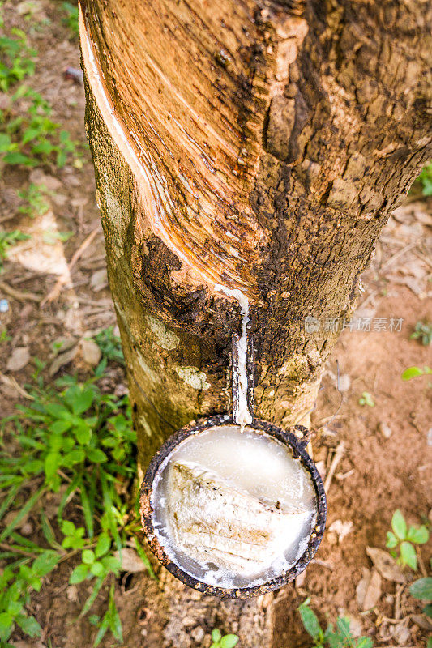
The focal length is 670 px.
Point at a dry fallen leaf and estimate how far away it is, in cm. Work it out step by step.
Pixel: (369, 590)
Endpoints: (364, 611), (373, 569)
Apparent size = √((373 - 364)² + (611 - 569)²) = 43 px
True size ≈ 5.1 cm
Distance = focal length · true size / apparent size = 670 · 5.1 / 43 = 79.5 cm
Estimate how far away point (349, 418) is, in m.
0.923
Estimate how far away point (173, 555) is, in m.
0.576
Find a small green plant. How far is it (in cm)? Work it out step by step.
Pixel: (405, 540)
Endpoints: (398, 509), (412, 569)
Apparent size = √((412 - 398)² + (569 - 509)²) = 62 px
True size ≈ 7.5 cm
Distance = focal length · true size / apparent size = 670 · 7.5 / 62 = 81.0 cm
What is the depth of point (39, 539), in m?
0.824
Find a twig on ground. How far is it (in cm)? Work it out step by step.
Pixel: (70, 267)
Endpoints: (42, 306), (98, 226)
Apparent size = √((98 - 42)² + (306 - 226)²) = 98 px
True size ≈ 15.0 cm
Distance = focal length · true size / apparent size = 670 · 15.0 / 98 = 102.6 cm
